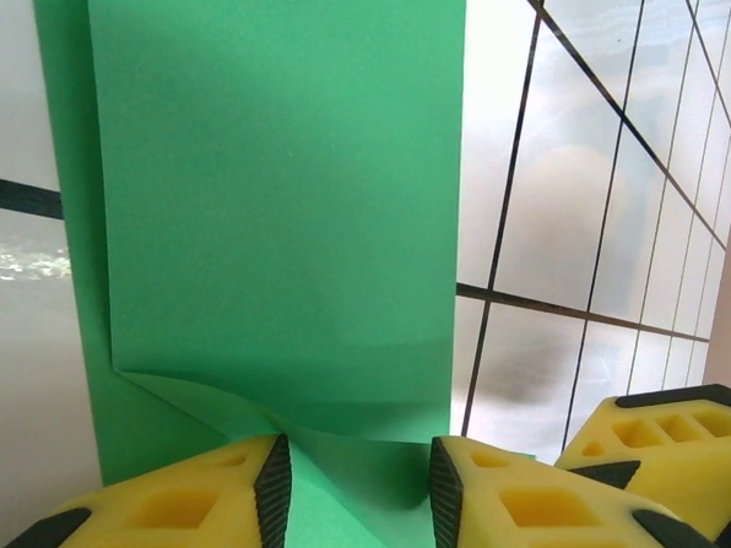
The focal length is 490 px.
How much distance separates the camera from pixel (476, 503)? Use centimeters. Answer in JSON. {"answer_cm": 6.6}
Please tell me whether pixel (566, 368) or pixel (275, 147) is farther from the camera. Answer in JSON. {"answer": "pixel (566, 368)"}
Distance of pixel (275, 147) relative to pixel (171, 101)? Use centimeters. Answer in JSON. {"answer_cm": 2.2}
Could you tell me how far apart pixel (134, 147) and pixel (662, 493) really are? Use centimeters. Answer in JSON. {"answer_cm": 14.8}
